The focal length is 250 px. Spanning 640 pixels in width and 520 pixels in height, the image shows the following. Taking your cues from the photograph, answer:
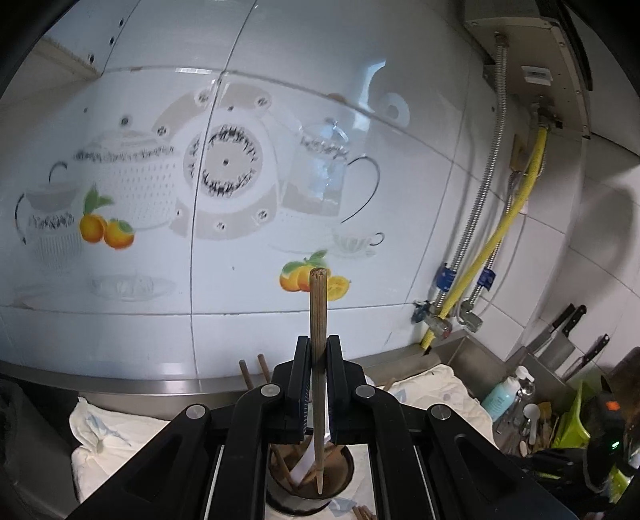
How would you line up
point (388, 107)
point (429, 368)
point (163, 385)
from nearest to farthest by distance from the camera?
point (388, 107), point (163, 385), point (429, 368)

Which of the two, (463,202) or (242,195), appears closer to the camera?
(242,195)

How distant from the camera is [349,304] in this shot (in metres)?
0.348

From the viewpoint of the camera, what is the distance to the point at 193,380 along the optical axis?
0.284 m

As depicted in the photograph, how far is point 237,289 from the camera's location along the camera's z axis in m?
0.259

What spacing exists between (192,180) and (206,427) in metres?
0.200

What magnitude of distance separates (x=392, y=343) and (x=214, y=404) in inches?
13.18

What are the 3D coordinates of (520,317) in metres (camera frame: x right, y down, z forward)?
(0.495, 0.097, 0.457)

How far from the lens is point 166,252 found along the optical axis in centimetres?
20.4

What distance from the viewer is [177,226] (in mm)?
199

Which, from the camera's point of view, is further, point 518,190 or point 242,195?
point 518,190

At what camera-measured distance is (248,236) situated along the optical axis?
0.780 ft

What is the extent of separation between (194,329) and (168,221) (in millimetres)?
129

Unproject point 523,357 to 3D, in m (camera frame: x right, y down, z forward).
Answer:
(0.641, 0.253, 0.552)

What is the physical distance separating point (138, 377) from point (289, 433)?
1.008 ft

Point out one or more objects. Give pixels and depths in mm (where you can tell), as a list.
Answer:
- black holder (280, 498)
- wooden chopstick (319, 304): 106 mm

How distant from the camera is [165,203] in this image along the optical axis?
0.183 metres

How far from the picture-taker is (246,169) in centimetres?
20.4
